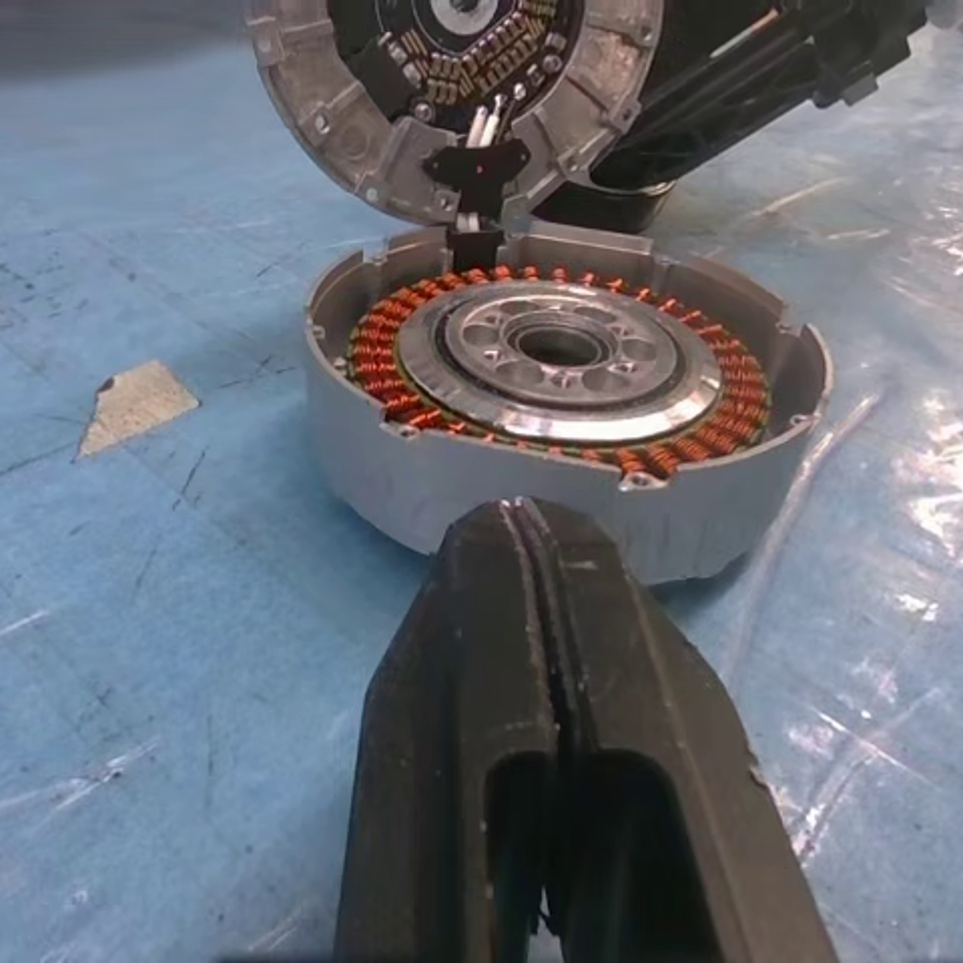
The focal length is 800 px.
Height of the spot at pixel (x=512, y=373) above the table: 0.03 m
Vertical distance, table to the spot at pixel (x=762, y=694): 0.00 m
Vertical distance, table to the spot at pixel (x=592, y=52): 0.06 m
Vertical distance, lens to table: 0.10 m
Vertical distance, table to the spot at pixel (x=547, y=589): 0.05 m
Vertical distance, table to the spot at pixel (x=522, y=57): 0.06 m
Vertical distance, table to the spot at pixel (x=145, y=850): 0.00 m
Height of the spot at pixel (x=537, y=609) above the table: 0.05 m
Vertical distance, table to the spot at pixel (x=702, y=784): 0.05 m
